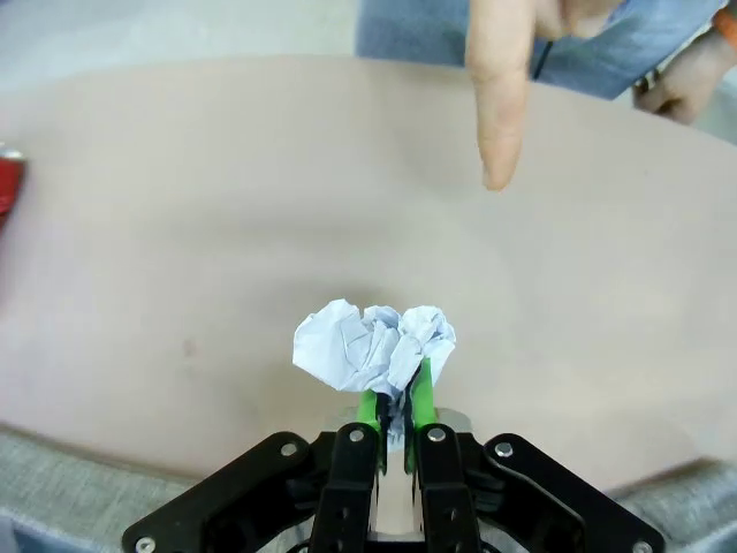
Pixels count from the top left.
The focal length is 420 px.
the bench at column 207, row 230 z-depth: 22.3 cm
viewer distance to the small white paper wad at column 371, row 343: 14.0 cm
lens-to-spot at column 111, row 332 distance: 21.0 cm
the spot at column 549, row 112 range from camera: 26.5 cm
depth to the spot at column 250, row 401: 22.2 cm
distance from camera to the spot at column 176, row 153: 22.1 cm
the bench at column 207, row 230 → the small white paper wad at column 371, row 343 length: 13.2 cm
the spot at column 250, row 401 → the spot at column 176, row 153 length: 14.9 cm
